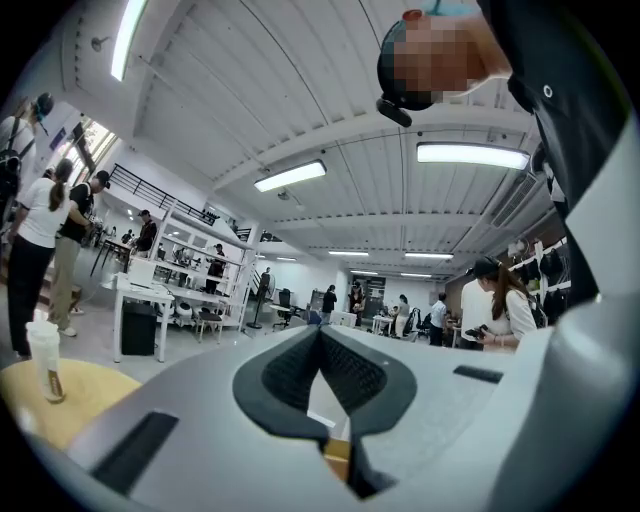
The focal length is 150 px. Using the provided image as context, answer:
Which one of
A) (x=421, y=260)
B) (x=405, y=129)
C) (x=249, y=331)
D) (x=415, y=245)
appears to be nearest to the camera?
(x=405, y=129)

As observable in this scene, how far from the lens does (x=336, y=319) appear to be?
2.581 metres

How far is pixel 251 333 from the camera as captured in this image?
2943mm

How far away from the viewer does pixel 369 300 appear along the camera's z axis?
214.61 inches

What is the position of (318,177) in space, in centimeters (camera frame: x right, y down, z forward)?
(0.7, -122.6, 228.7)

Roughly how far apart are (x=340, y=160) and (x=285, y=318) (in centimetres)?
386.1

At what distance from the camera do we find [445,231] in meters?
2.854

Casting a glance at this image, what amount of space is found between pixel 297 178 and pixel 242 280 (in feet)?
9.188

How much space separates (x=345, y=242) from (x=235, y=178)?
355.8 cm

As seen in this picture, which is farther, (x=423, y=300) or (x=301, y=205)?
(x=423, y=300)

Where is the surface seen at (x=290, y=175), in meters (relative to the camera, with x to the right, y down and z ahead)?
(-0.357, -1.011, 1.817)

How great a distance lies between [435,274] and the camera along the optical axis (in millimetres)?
4510

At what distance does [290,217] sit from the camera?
12.595 ft

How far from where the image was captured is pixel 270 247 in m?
5.083

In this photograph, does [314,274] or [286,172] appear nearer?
[286,172]

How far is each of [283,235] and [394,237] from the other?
10.270 ft

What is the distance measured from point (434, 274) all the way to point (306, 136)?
220.93 inches

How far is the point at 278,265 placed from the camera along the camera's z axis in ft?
18.057

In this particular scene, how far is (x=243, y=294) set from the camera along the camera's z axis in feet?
11.219

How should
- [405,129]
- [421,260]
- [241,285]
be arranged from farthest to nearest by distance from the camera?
[421,260] → [241,285] → [405,129]

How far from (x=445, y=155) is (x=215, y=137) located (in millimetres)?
2870

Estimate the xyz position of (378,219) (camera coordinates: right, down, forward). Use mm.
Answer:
(1248, -698, 2954)

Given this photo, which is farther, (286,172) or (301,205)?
(301,205)
